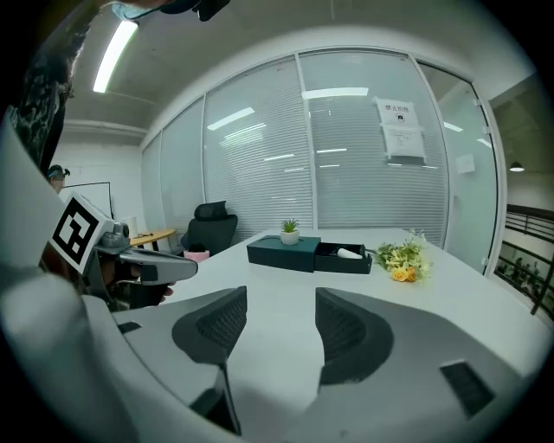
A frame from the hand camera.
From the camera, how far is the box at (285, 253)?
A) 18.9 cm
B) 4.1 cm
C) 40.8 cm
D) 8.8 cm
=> C)
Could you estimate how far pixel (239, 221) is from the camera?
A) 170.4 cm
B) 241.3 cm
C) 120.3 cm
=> C)
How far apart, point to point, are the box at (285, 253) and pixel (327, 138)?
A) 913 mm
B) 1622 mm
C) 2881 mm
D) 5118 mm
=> A)
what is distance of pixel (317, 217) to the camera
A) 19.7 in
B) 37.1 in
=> B)
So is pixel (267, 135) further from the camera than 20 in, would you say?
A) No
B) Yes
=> B)
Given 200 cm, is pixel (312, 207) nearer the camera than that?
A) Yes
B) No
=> A)
